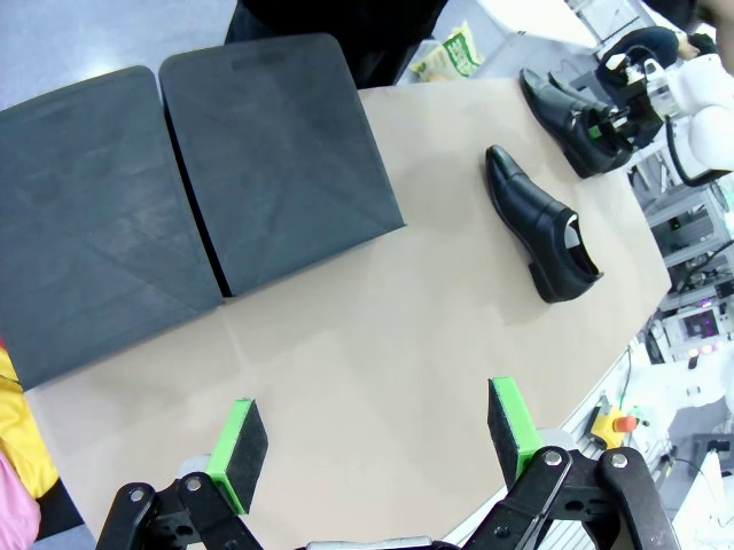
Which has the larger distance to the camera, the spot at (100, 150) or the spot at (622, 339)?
The spot at (622, 339).

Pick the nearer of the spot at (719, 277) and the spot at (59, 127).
The spot at (59, 127).

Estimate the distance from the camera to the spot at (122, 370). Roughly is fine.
36 cm.

